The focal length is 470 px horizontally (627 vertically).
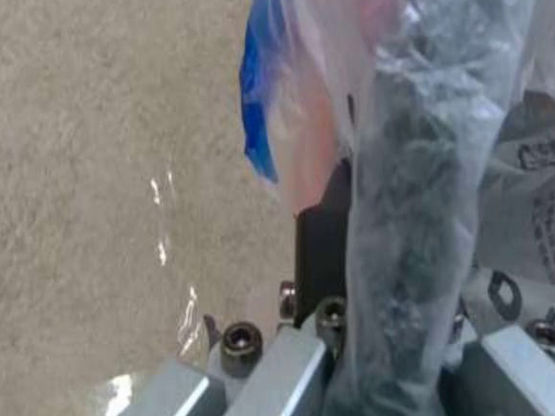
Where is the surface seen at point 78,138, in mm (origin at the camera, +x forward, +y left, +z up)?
(441, 180, 48)

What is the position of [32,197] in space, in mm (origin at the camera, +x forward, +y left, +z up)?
(429, 214, 7)

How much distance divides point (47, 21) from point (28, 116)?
0.238 ft

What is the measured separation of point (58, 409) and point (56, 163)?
0.159 metres

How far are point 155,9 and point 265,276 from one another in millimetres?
225

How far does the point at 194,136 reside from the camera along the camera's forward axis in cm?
45.3

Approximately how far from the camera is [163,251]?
0.433 metres

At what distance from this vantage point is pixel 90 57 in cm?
45.5

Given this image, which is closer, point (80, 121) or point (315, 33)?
point (315, 33)

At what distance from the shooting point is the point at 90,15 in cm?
46.2

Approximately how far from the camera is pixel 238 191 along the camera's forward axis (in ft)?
1.471

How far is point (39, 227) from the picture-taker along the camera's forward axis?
42.5cm

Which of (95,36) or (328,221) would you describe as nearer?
(328,221)

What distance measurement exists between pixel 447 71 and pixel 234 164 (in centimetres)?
38.3

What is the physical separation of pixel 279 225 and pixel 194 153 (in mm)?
95

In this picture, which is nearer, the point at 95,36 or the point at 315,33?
the point at 315,33

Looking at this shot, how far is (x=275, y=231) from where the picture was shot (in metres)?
0.446

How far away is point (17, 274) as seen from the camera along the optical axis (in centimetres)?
41.7

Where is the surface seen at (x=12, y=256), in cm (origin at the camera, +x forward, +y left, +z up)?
(41.9, 22.6, -3.1)

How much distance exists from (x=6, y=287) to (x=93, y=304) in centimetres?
7.1

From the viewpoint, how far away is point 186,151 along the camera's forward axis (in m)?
0.450
